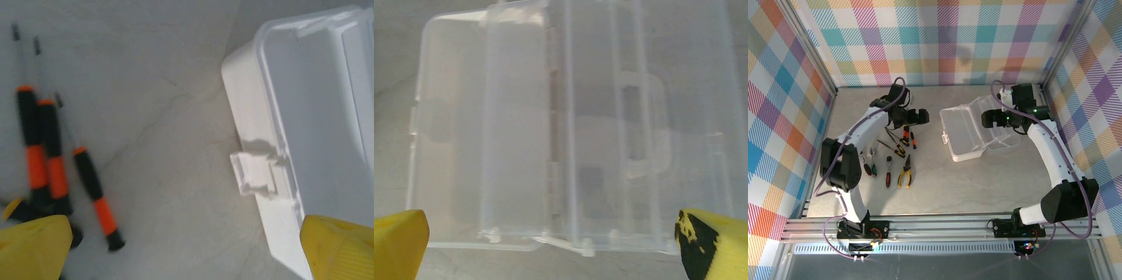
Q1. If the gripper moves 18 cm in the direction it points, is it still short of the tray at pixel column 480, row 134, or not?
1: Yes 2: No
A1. 1

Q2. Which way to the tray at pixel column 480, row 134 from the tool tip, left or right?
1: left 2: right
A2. 1

